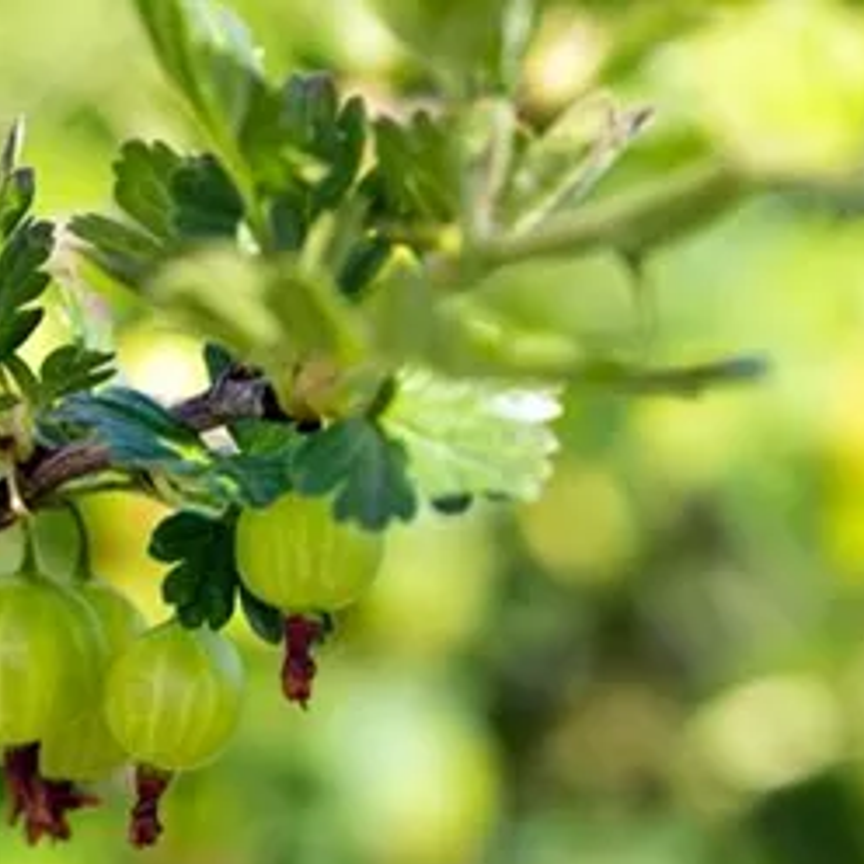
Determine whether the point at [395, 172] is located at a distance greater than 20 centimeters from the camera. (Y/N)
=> Y
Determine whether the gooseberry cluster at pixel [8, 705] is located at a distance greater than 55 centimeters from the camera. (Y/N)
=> N
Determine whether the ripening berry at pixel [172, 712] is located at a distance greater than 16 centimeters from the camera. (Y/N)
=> Y
